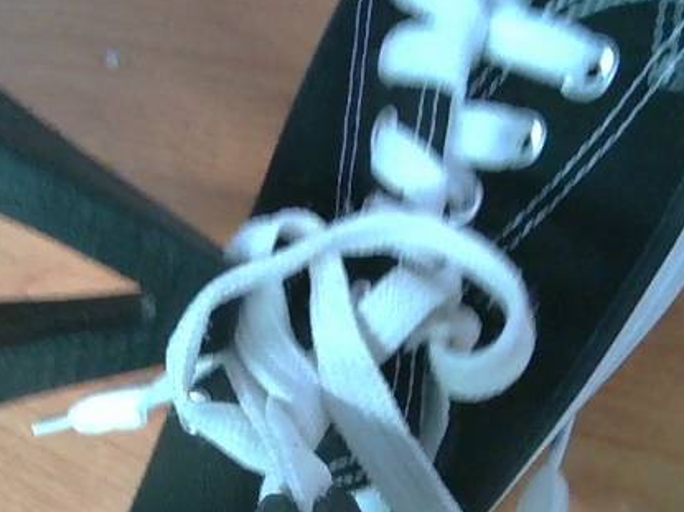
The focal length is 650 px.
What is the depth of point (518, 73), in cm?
11.9
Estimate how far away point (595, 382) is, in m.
0.120
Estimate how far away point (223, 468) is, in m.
0.130
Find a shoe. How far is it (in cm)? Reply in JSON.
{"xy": [541, 102], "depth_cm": 12.0}
